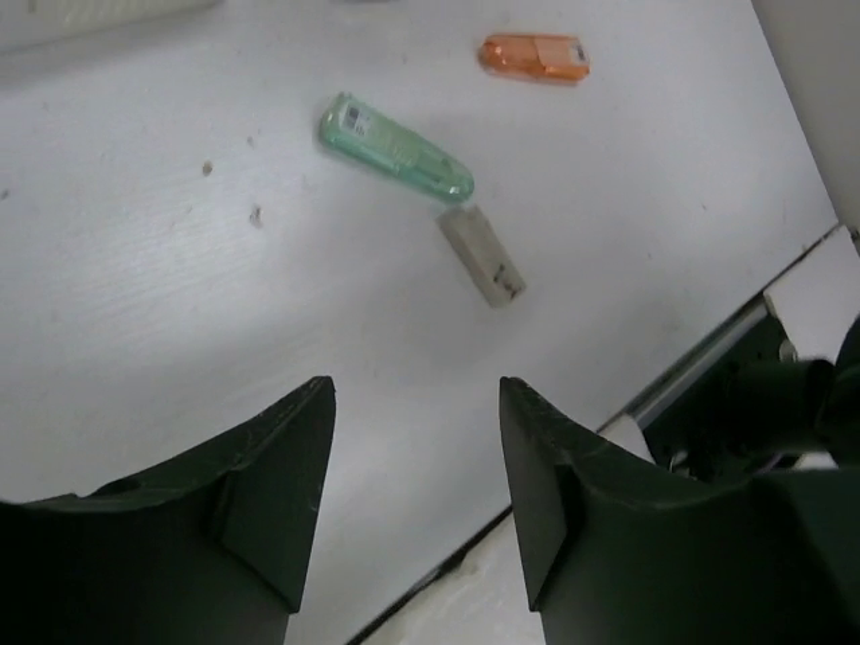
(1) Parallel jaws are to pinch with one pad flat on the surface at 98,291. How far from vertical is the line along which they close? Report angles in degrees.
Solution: 0
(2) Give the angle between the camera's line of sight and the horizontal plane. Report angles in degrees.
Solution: 58
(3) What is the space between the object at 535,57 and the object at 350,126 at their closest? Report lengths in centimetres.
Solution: 8.0
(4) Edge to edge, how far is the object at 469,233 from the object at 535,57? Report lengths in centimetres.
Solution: 9.9
